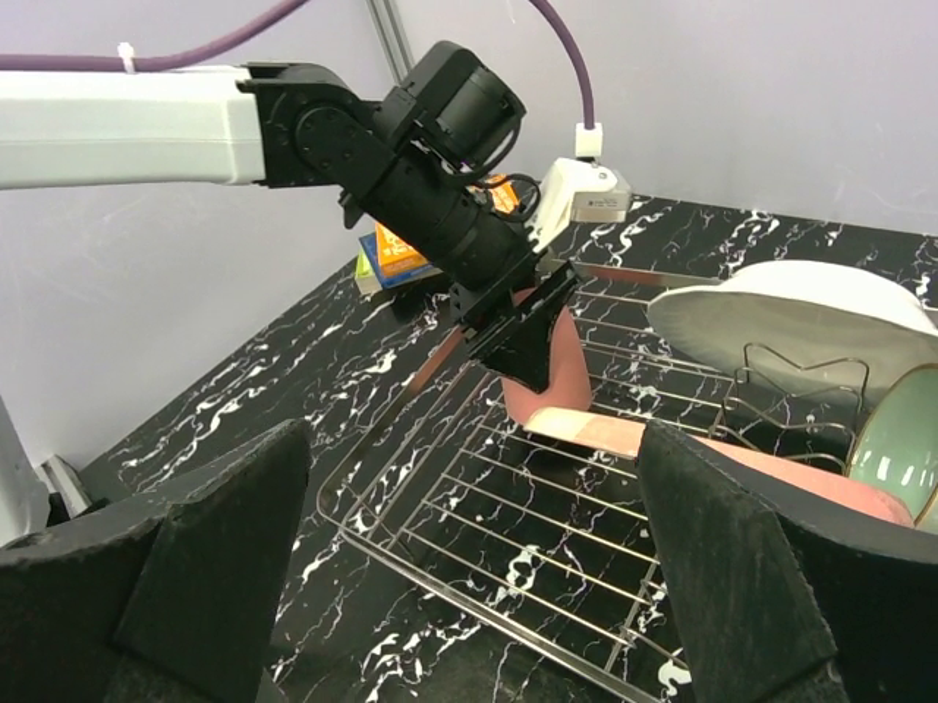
To get the pale green bowl near (902, 440) out of the picture by the longest sideways route, do I slide it left or right?
a: right
b: left
Answer:
b
After giving the photo a quarter turn to the left, is the gripper above or below the pink tumbler near (562, 369)?
a: below
b: above
Answer:
a
